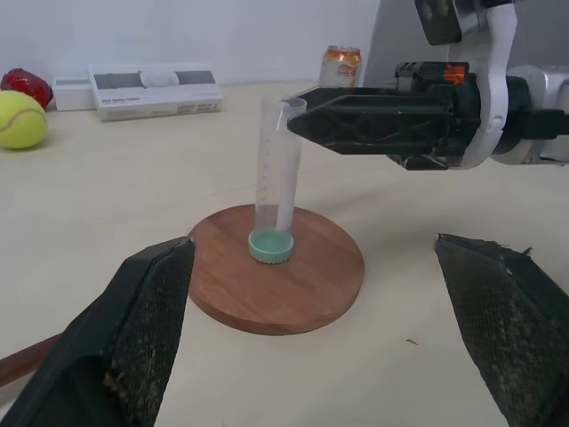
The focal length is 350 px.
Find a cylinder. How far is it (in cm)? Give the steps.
Pixel: (271, 240)
Edge pixels: (257, 178), (296, 182)
Size in the image = sqrt((296 - 257)^2 + (182 - 178)^2) = 39 px
Actual size: about 2.6 cm
Depth = focal length * actual size / size in the image = 350 * 2.6 / 39 = 23.3 cm
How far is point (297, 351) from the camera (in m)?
0.210
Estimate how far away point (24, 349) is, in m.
0.180
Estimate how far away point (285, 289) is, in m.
0.238
